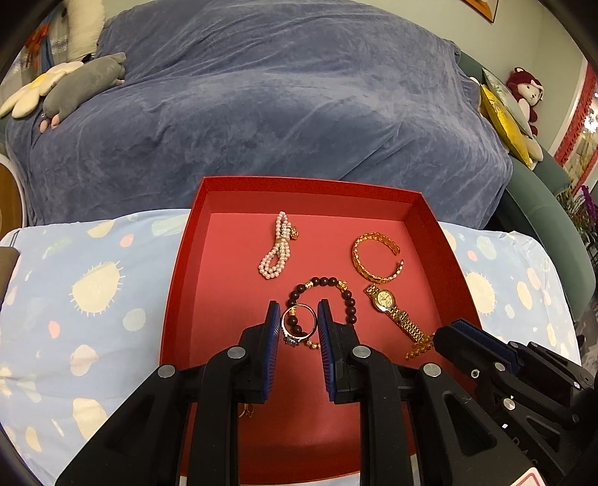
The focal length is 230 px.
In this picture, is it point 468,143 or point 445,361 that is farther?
point 468,143

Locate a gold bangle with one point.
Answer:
[376, 258]

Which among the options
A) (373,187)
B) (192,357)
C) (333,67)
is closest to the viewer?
(192,357)

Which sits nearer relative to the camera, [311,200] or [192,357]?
[192,357]

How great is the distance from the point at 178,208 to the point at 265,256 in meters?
0.578

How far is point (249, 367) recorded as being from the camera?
0.075m

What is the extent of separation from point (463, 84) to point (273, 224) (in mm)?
1434

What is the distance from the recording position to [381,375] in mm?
65

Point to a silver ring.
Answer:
(298, 325)

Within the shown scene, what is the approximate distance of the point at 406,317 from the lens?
19.0 centimetres

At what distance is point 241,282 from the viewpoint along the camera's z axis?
0.647 ft

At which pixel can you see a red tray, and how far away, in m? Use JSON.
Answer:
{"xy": [179, 269], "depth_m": 0.150}

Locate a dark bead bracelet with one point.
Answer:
[346,295]

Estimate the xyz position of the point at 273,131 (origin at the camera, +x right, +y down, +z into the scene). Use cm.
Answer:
(-7.1, -31.4, 54.8)

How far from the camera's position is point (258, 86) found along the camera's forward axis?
0.530 m

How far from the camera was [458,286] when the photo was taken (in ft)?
0.585

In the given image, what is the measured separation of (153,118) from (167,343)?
2.077 feet

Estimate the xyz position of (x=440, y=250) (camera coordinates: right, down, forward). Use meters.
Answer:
(0.143, -0.001, 0.207)

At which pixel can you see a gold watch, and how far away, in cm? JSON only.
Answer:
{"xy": [392, 310], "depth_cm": 19.6}

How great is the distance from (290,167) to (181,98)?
15.25 inches

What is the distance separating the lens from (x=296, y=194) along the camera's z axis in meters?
0.231

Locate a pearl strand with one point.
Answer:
(277, 247)

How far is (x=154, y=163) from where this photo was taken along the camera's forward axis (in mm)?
541
